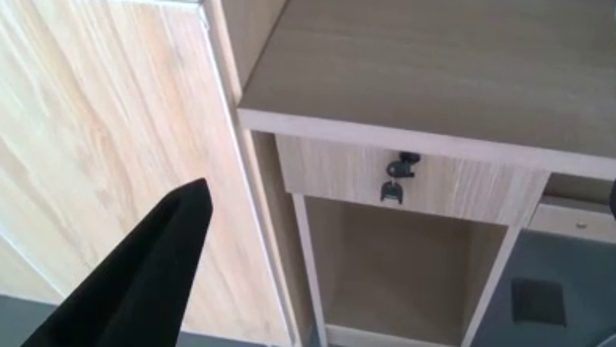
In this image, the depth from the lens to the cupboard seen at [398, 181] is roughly 54.9 cm.
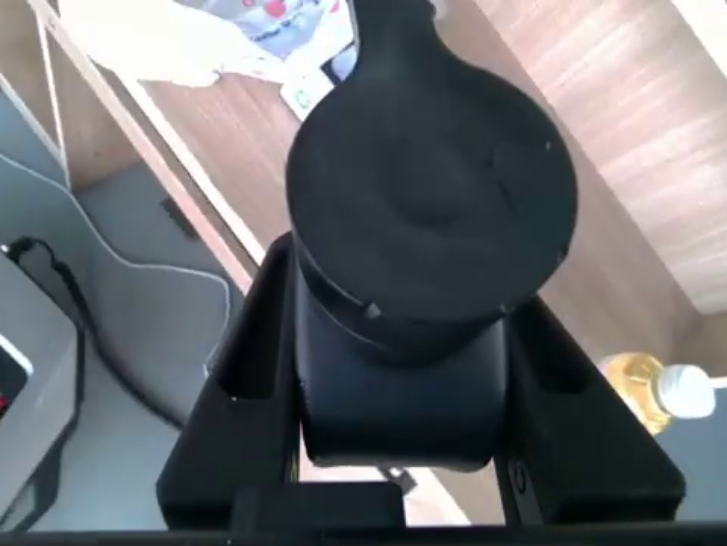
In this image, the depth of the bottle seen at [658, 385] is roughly 39.8 cm.
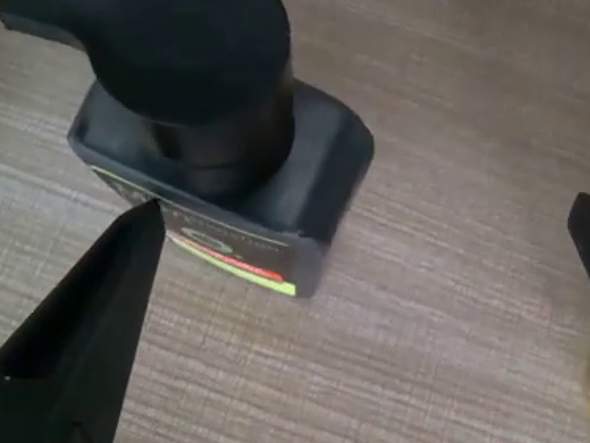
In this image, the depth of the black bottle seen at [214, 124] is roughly 8.1 cm.
